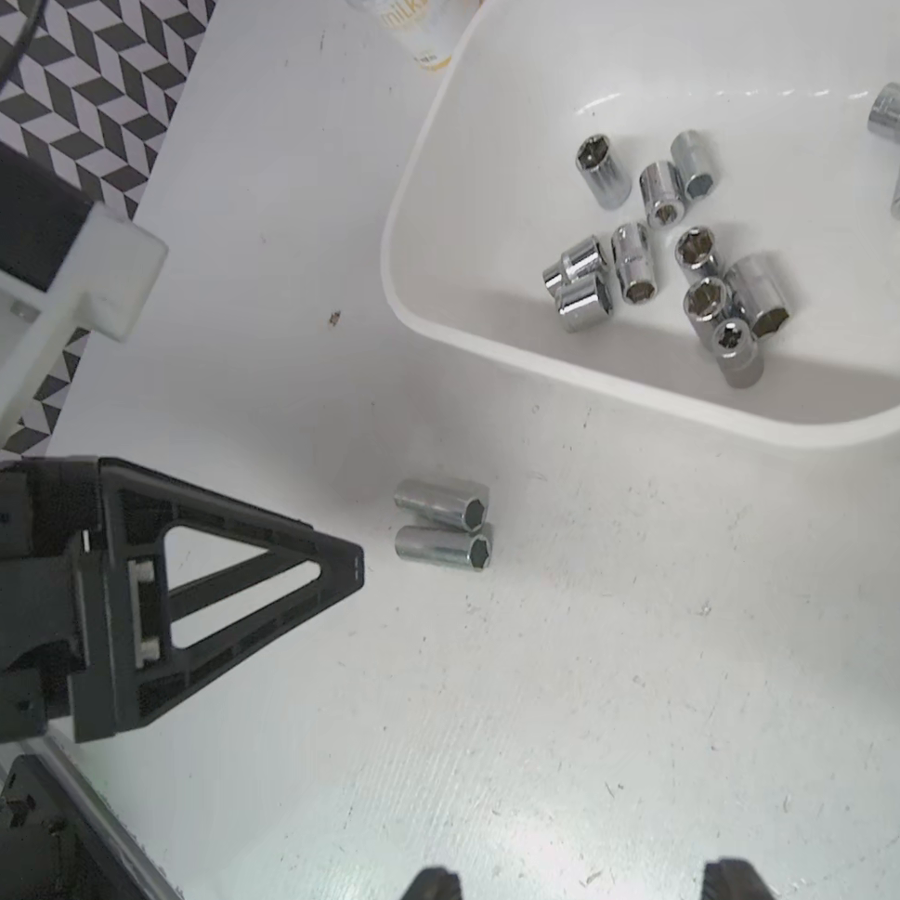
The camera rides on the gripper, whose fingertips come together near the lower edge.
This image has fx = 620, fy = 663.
**Question:** How far do the fingertips need to slide left or right to match up with the short chrome steel socket at (604, 177)?
A. right 2.9 centimeters
B. left 2.9 centimeters
**Answer:** A. right 2.9 centimeters

**Question:** How far ahead of your fingertips is the short chrome steel socket at (604, 177), counting only the way the gripper faces?
A. 24.7 centimeters
B. 2.9 centimeters
C. 12.1 centimeters
D. 5.9 centimeters
**Answer:** A. 24.7 centimeters

**Question:** In the gripper frame, how far must I translate up or down so I'm aligned with the short chrome steel socket at (604, 177)?
A. down 9.2 centimeters
B. up 9.2 centimeters
**Answer:** B. up 9.2 centimeters

